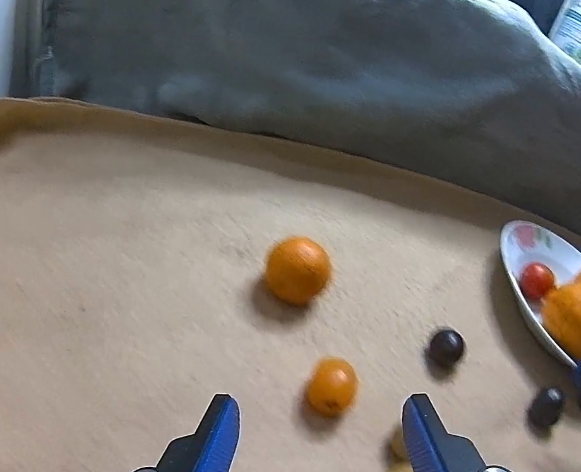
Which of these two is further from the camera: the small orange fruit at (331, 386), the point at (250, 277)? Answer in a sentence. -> Between the small orange fruit at (331, 386) and the point at (250, 277), the object deeper in the scene is the point at (250, 277).
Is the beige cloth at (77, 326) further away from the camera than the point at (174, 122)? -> no
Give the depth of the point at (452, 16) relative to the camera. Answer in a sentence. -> Along the camera's viewing axis, the point at (452, 16) is 248 mm out.
